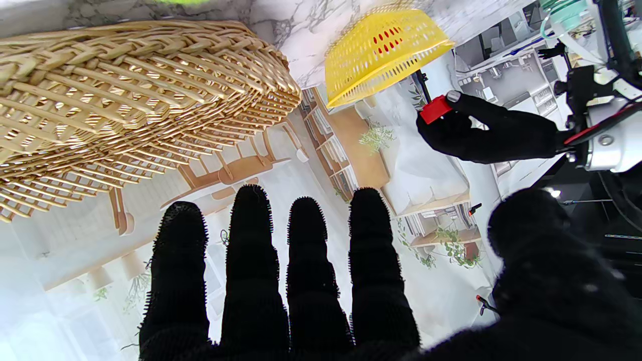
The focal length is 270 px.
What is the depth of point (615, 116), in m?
0.27
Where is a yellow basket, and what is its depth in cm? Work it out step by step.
Location: (395, 40)
Endpoints: (325, 80), (432, 20)
Size in pixels = √((432 - 325)² + (80 - 20)²) = 123 px
Real size ≈ 15.2 cm
Distance = focal length × real size / size in pixels = 270 × 15.2 / 123 = 33.4 cm
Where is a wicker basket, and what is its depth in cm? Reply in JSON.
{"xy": [130, 97], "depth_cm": 15.4}
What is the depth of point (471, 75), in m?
2.23
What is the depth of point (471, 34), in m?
0.71
